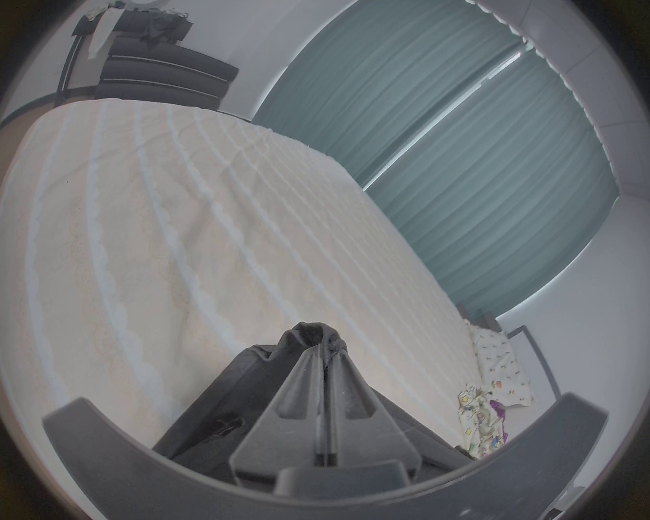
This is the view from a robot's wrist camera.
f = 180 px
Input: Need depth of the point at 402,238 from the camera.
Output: ~1041 millimetres
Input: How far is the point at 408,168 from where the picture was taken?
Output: ~1224 millimetres
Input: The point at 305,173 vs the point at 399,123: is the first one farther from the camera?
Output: no
